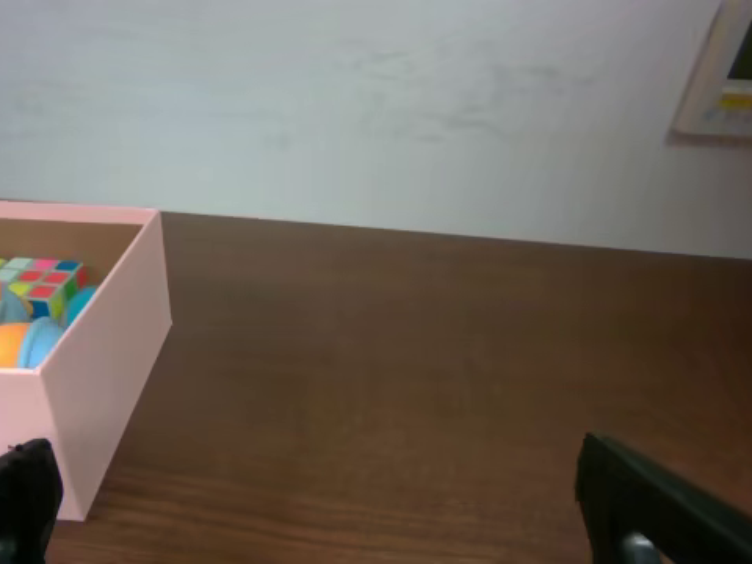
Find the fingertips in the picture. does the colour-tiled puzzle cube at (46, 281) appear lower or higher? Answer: Higher.
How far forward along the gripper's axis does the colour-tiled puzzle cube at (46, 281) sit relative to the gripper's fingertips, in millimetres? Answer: About 254 millimetres.
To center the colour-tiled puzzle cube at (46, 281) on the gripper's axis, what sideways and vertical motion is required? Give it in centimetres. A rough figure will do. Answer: Left 19 centimetres / down 8 centimetres.
